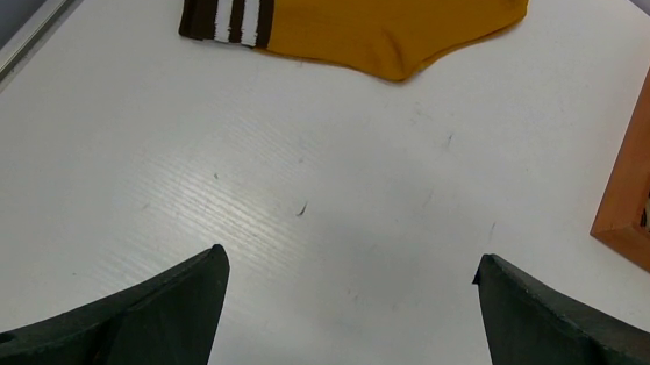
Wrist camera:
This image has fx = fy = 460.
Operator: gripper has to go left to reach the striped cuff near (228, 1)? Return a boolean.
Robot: true
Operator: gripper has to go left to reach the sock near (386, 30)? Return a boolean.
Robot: false
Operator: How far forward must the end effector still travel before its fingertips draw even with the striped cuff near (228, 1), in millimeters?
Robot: 270 mm
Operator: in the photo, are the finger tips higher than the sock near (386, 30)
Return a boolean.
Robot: false
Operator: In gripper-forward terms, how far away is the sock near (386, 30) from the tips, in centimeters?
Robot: 28.8 cm
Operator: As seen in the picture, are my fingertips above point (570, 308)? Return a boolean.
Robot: true
